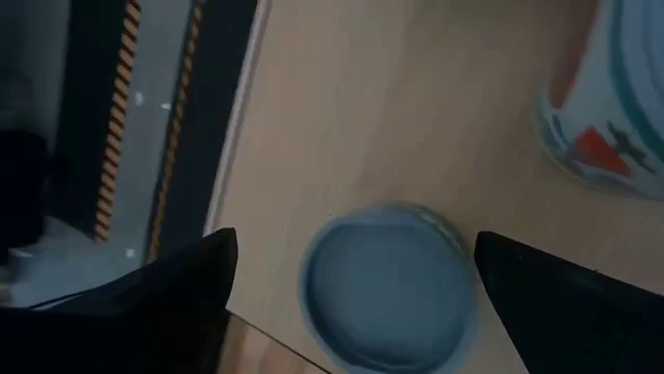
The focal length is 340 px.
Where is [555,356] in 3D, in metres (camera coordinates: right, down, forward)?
(0.051, 0.038, 0.076)

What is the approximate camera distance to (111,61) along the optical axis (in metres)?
1.43

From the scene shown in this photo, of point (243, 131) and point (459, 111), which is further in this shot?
point (243, 131)

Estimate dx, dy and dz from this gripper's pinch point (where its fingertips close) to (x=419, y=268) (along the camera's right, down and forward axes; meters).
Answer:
(0.022, 0.010, 0.016)

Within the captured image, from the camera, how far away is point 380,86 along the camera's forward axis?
0.466 feet

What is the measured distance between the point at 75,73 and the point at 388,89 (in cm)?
191.9

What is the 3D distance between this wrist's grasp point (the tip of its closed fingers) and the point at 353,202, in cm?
4.4

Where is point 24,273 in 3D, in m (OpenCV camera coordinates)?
(-1.723, 0.463, 1.847)

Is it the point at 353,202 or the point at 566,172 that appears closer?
the point at 566,172

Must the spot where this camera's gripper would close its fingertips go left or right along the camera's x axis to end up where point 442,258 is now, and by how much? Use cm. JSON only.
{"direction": "right", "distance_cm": 3.0}

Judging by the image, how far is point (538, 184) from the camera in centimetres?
12.2

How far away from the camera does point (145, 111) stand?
1375 mm

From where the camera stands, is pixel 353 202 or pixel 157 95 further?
pixel 157 95

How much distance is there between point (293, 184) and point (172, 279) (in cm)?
9.6

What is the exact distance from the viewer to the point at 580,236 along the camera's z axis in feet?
0.39

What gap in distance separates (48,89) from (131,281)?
2.13 m

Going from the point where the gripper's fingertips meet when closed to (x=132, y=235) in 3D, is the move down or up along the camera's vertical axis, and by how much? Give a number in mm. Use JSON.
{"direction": "down", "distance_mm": 178}

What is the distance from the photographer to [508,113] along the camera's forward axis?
4.89 inches

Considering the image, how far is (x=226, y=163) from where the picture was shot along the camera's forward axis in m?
0.18

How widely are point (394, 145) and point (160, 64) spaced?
1463mm

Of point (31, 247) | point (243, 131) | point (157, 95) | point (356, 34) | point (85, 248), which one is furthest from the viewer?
point (31, 247)

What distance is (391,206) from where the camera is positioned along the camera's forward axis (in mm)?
144

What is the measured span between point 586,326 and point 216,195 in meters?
0.17

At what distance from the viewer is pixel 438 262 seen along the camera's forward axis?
0.12 meters

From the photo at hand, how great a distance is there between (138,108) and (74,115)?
0.44m

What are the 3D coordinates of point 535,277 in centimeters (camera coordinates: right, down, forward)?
(4.9, 2.1, 8.1)

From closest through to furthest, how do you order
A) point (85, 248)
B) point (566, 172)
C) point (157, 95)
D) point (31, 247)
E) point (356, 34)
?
point (566, 172) → point (356, 34) → point (157, 95) → point (85, 248) → point (31, 247)
